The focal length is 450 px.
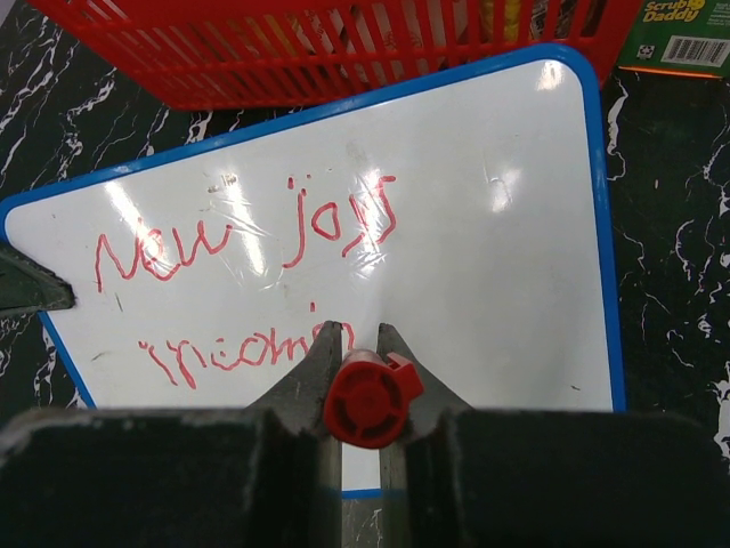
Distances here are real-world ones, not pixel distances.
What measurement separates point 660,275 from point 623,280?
0.84 inches

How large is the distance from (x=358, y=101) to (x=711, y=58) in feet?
0.854

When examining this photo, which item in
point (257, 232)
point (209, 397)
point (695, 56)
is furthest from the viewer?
point (695, 56)

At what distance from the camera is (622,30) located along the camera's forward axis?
25.3 centimetres

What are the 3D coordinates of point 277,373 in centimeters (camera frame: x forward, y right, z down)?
(24.0, -4.9, 5.1)

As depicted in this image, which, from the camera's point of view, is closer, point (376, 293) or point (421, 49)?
point (376, 293)

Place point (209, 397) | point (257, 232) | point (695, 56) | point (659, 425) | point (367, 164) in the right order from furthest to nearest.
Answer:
1. point (695, 56)
2. point (209, 397)
3. point (257, 232)
4. point (367, 164)
5. point (659, 425)

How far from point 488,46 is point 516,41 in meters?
0.017

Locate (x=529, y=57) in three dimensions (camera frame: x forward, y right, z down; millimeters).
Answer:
(170, 62, -85)

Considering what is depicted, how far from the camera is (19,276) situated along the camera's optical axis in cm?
23.5

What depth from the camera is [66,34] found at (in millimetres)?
544

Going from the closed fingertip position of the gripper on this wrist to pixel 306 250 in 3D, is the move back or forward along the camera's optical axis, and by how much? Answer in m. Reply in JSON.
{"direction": "forward", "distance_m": 0.065}

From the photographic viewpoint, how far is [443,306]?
0.691ft

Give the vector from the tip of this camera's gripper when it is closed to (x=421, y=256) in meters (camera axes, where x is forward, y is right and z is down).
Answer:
(0.056, 0.026, -0.030)

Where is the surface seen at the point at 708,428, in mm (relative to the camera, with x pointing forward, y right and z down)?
(242, 186, 82)

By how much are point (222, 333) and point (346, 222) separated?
0.305ft

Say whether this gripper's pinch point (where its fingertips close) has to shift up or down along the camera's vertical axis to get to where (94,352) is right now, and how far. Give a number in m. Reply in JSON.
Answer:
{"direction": "down", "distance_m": 0.023}

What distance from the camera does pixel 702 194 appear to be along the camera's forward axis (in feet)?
0.921

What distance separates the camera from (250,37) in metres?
0.307

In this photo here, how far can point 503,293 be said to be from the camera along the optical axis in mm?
203

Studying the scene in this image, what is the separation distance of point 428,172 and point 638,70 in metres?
0.235

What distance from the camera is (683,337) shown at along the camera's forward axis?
0.259 m

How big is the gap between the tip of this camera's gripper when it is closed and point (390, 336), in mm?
21

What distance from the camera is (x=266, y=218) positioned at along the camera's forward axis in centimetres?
21.2

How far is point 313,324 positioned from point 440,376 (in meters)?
0.069

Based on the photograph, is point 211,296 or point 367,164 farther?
point 211,296

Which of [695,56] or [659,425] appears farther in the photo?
[695,56]
